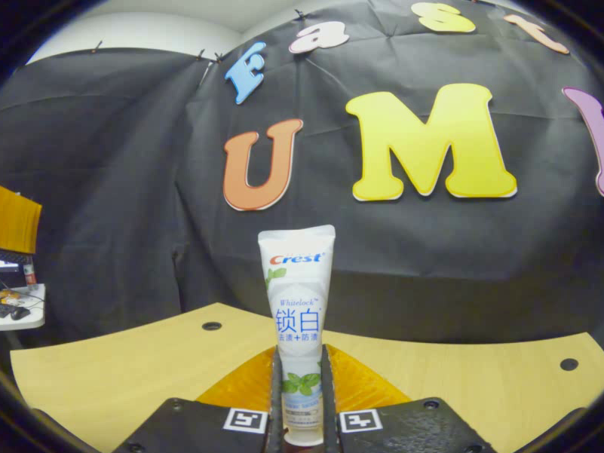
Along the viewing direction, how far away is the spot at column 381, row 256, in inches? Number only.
23.6
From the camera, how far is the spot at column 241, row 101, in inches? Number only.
38.9
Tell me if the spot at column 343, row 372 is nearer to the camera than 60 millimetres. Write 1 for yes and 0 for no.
0
